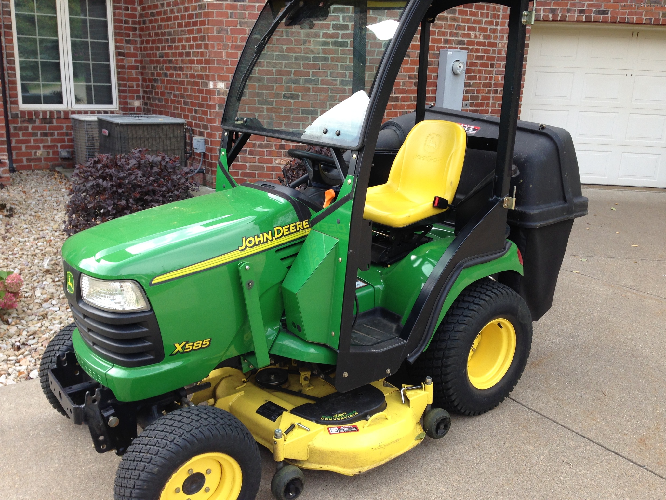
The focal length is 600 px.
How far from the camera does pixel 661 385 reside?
3561 millimetres

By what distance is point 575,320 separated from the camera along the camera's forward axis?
4.39 meters

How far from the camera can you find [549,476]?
8.97 feet

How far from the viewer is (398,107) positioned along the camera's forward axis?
7508mm

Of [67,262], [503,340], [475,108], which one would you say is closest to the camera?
[67,262]

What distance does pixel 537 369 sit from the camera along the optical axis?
371 centimetres

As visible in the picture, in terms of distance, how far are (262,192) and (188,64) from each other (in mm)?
5204

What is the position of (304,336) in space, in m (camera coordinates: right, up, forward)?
(-0.12, -0.35, 2.46)

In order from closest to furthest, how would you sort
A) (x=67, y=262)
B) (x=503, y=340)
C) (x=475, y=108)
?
(x=67, y=262) → (x=503, y=340) → (x=475, y=108)

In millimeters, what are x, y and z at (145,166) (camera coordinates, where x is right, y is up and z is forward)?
(-1445, 640, 4621)

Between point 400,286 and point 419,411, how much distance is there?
598 millimetres

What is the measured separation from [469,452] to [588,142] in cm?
697

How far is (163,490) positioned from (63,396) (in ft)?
1.95

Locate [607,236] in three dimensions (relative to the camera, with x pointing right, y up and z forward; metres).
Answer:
(2.94, 0.14, 6.43)

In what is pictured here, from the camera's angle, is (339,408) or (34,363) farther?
(34,363)

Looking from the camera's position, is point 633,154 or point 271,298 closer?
point 271,298

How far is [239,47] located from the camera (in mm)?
6781

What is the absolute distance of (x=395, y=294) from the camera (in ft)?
9.75

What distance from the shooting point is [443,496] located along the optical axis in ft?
8.49

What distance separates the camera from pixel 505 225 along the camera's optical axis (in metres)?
3.04

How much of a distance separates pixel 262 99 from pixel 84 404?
1.53 metres

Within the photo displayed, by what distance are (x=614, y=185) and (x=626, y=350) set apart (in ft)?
18.2

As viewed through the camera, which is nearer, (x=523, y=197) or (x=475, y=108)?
(x=523, y=197)
